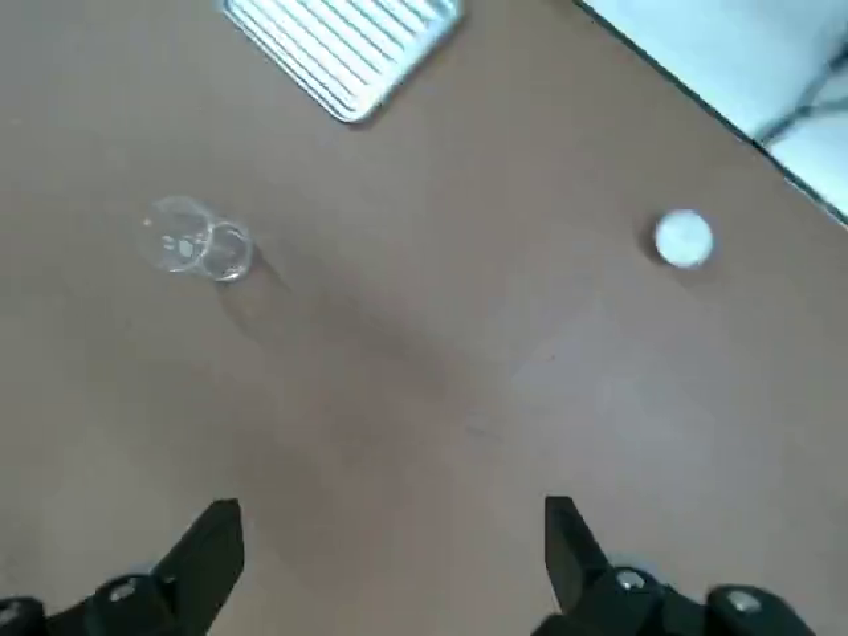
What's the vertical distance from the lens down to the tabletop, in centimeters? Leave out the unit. 56.7
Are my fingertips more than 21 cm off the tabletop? yes
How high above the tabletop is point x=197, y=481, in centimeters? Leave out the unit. 0.0
